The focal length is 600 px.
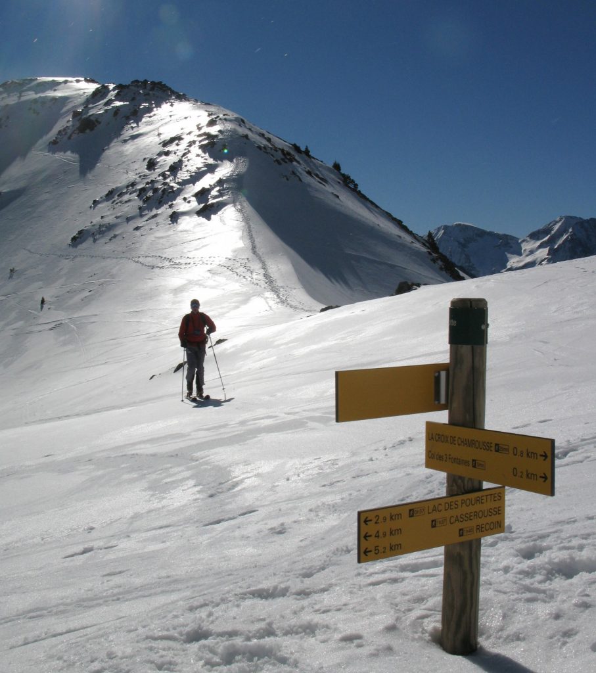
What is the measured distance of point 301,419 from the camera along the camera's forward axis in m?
7.27

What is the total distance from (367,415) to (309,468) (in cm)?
298

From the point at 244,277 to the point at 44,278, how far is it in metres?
15.1

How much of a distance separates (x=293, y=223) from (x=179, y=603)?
42.6 metres

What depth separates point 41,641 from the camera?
294cm

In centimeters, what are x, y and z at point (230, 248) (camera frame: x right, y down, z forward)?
(-417, -550, 3766)

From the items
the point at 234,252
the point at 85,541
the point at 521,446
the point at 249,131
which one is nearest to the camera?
the point at 521,446

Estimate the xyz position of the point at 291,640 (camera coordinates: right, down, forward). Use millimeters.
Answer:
(-30, 1393, 2771)

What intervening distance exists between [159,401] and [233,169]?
42027 millimetres

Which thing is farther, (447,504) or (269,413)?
(269,413)

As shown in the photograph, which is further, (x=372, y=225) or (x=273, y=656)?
(x=372, y=225)

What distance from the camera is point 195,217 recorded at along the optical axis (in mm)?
43844

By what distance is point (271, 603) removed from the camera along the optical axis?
3.09 metres

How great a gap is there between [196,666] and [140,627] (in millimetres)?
466

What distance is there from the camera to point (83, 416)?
11.2 metres

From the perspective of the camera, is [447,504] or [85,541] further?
[85,541]

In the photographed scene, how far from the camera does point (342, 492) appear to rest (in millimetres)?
4543

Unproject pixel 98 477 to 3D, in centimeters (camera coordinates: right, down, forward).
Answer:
(-194, 137, 587)

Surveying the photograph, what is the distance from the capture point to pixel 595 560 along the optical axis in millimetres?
3092

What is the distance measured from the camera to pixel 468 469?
7.89ft

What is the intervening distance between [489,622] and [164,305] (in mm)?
27616

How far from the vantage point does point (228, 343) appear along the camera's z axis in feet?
53.8

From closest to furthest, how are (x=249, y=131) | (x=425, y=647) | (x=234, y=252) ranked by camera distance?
(x=425, y=647), (x=234, y=252), (x=249, y=131)
